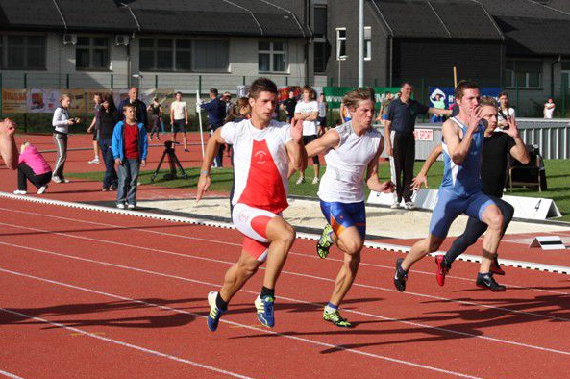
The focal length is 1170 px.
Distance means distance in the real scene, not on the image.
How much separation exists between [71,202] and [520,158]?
37.1ft

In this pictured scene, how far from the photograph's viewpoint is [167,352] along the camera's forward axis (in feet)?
28.0

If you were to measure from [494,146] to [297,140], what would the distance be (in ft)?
13.0

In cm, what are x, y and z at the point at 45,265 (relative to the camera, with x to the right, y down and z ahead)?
(-271, 85, 1330)

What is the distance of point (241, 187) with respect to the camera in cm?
896

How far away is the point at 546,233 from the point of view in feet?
54.8

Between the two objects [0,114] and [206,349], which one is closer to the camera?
[206,349]

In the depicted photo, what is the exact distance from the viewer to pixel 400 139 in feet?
63.6

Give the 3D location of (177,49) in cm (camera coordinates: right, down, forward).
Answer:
(-498, -647, 5430)

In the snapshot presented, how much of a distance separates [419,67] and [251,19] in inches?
343

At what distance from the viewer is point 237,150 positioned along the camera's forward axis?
356 inches

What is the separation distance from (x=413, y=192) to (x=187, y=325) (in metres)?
10.7

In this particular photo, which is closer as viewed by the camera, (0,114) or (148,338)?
(148,338)

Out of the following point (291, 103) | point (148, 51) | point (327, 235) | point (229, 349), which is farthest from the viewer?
point (148, 51)

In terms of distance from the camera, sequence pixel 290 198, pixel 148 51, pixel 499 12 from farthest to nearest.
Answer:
pixel 499 12, pixel 148 51, pixel 290 198

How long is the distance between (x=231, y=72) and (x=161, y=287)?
44.0 meters

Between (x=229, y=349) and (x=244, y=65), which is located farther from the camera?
(x=244, y=65)

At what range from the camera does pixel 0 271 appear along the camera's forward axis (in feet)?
41.9

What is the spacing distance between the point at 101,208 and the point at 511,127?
1014 cm

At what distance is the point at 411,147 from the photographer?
64.0 ft

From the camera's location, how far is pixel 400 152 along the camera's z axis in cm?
1944

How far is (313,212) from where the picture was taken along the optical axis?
19345 millimetres

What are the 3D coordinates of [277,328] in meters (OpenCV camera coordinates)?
(-0.06, 1.13, 9.53)
